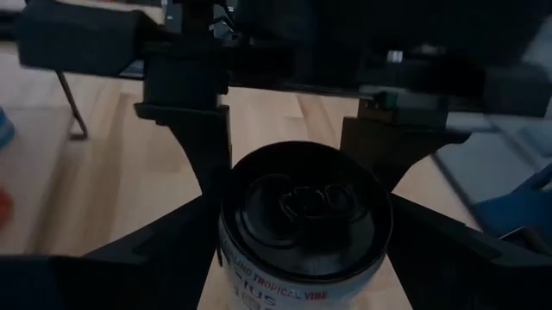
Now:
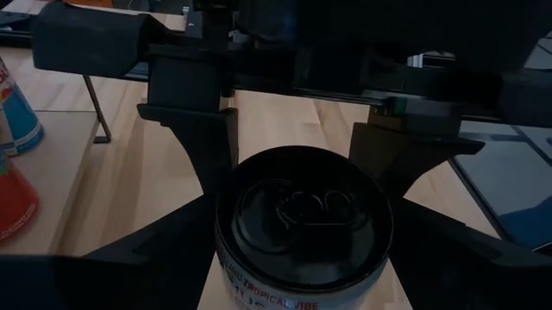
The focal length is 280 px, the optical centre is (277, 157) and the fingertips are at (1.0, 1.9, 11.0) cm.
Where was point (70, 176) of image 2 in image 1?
[44, 175]
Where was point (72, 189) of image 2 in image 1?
[45, 189]
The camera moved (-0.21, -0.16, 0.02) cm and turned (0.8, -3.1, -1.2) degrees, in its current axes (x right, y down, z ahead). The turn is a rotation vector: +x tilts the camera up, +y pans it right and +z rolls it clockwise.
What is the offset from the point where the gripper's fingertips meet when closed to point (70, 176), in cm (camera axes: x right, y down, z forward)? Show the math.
Match in image 1: (44, 175)
Lens distortion: small
Corrected for the turn = (44, 175) rotated by (-0.8, 3.1, 1.2) degrees = (68, 174)
Disparity in x = 68 - 70 = -2 px, too small to triangulate
Estimated depth ≈ 26.8 cm
Right of the camera ≈ -20.1 cm
Down from the camera ≈ 1.8 cm
From the fingertips = (right, down, depth) - fingertips = (-20.1, 1.8, 26.8) - (1.0, 1.9, 11.0) = (-21.1, -0.1, 15.8) cm
Between the fingers? no
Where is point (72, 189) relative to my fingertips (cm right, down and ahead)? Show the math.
Match in image 1: (45, 189)
Lens distortion: small
Corrected for the turn = (45, 189) rotated by (-0.8, 3.1, 1.2) degrees = (69, 187)
Disparity in x = 69 - 72 = -3 px, too small to triangulate
Estimated depth ≈ 26.2 cm
Right of the camera ≈ -19.5 cm
Down from the camera ≈ 2.9 cm
From the fingertips = (right, down, depth) - fingertips = (-19.5, 2.9, 26.2) - (1.0, 1.9, 11.0) = (-20.5, 1.0, 15.2) cm
Between the fingers? no
